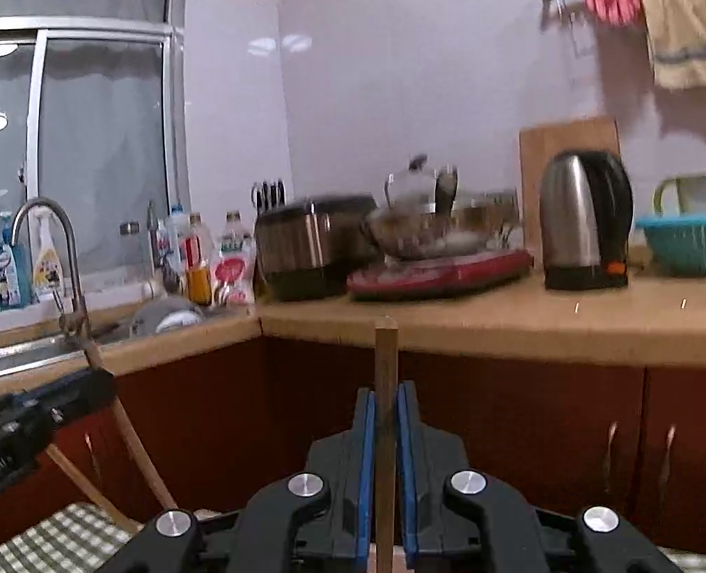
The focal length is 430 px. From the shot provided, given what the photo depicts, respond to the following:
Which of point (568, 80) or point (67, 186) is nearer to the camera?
point (568, 80)

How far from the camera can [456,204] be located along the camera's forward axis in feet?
2.372

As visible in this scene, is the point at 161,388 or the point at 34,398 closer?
the point at 34,398

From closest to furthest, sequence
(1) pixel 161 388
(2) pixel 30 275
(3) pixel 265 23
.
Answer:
1. (1) pixel 161 388
2. (2) pixel 30 275
3. (3) pixel 265 23

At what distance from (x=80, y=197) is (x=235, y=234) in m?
0.633

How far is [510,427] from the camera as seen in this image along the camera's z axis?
51.0cm

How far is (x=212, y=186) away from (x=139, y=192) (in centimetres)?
28.9

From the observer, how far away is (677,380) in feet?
1.141

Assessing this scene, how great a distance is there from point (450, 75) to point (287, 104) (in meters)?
0.759

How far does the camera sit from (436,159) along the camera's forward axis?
3.828 feet

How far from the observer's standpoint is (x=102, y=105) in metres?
1.292

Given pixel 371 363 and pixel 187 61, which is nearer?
pixel 371 363

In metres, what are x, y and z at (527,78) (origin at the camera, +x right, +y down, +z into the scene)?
(0.434, -0.533, 0.928)

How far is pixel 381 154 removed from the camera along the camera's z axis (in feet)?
4.278

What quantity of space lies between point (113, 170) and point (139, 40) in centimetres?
53.3

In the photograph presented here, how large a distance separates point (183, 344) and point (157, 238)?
23.09 inches

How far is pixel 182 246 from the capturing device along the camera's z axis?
46.75 inches

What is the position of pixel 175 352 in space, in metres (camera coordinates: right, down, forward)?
(-0.329, 0.120, 0.737)

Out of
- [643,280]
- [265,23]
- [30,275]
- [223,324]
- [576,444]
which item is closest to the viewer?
[576,444]

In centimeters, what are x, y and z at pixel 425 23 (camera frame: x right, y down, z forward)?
(20.3, -79.8, 110.0)

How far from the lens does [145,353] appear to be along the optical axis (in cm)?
69.6

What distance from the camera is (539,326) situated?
460 millimetres

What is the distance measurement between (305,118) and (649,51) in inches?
47.82
